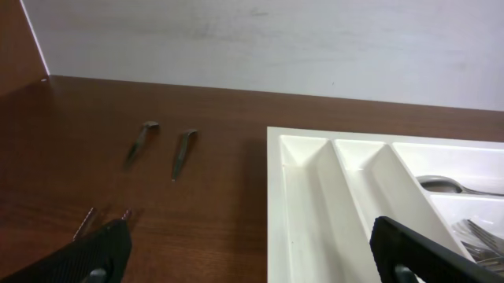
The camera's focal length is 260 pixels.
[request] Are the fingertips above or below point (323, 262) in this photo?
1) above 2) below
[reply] 1
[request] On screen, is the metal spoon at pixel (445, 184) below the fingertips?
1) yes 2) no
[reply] 2
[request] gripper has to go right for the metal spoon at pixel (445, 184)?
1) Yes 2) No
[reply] 1
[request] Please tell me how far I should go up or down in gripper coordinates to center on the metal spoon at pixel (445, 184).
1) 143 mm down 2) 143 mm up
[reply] 1
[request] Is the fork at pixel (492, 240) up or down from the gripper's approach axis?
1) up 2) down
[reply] 2
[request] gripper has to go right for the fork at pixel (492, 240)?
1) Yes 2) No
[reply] 1
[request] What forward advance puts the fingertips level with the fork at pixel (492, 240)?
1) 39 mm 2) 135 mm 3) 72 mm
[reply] 2
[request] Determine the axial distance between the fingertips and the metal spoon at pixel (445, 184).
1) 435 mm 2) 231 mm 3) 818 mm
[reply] 2
